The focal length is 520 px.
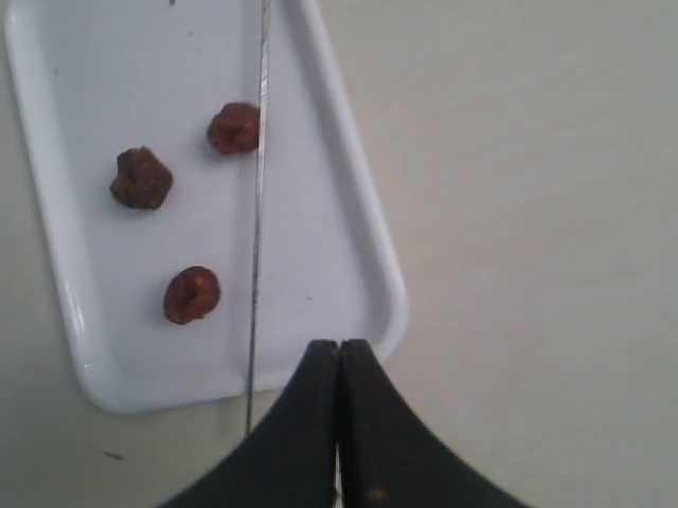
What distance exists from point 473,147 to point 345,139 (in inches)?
2.09

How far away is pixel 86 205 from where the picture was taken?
0.295 metres

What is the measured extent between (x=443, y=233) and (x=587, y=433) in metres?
0.090

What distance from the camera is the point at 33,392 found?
0.320 metres

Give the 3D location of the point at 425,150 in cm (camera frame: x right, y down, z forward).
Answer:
(3.7, -3.4, 21.9)

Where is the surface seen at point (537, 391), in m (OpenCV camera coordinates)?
(0.076, 0.060, 0.200)

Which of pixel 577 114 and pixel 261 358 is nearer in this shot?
pixel 577 114

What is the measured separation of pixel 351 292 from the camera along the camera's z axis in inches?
9.02

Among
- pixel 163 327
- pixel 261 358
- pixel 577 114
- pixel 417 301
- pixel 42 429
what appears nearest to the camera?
pixel 577 114

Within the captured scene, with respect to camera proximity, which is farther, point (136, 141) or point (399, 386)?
point (136, 141)

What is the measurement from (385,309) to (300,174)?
73 millimetres

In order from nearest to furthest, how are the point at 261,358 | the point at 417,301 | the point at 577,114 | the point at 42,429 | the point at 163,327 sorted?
the point at 577,114, the point at 417,301, the point at 261,358, the point at 163,327, the point at 42,429

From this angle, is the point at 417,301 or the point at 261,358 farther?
the point at 261,358

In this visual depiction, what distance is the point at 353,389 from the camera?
0.092 meters

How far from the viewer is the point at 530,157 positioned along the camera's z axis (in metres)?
0.202

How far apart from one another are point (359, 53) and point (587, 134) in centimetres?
10.0

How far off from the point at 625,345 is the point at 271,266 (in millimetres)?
147

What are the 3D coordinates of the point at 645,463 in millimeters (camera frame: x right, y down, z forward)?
(109, 81, 185)

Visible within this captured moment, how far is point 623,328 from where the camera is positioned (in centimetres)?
18.9

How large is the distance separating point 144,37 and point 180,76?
1.31 inches

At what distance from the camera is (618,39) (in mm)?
190

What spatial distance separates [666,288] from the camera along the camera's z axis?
0.601 feet

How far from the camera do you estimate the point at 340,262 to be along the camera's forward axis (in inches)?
9.10
